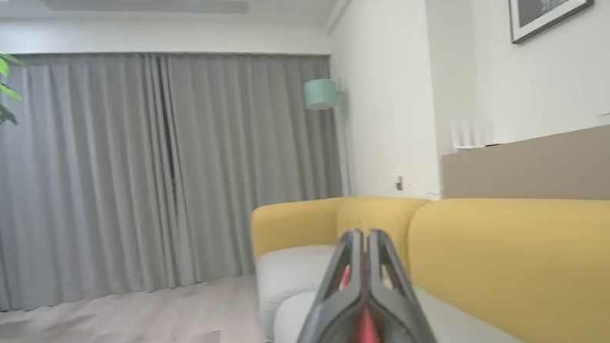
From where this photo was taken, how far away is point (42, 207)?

3.29m.

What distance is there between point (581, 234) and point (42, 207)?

3.72m.

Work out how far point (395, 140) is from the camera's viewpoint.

2.39m.

